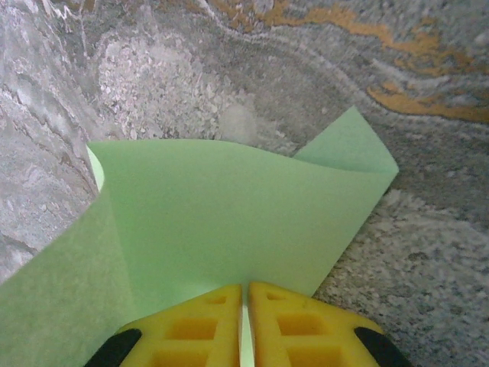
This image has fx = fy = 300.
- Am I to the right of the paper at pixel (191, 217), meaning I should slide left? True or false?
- True
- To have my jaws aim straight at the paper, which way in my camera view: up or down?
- Up
